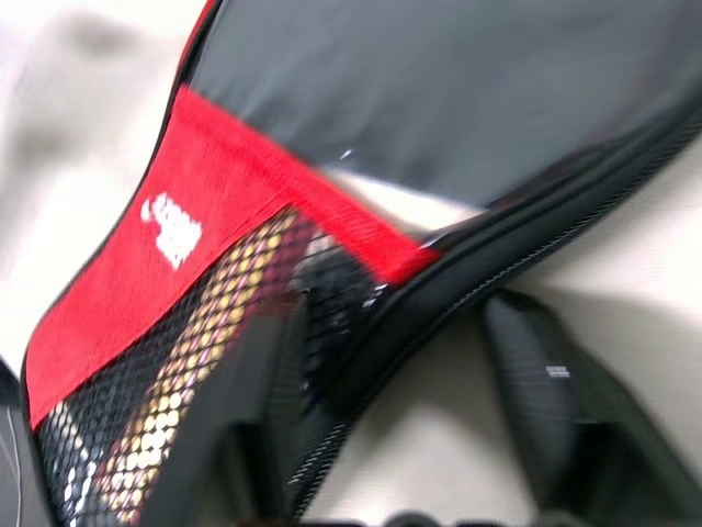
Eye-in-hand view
The point at (436, 452) is at a depth of 4 in.
The point at (57, 400) appears at a camera distance of 5 in.
The range from the camera to the point at (497, 337) is 3 in.
The camera sees the point at (304, 265) at a depth of 4 in.
The point at (246, 139) has a depth from the camera of 5 in.
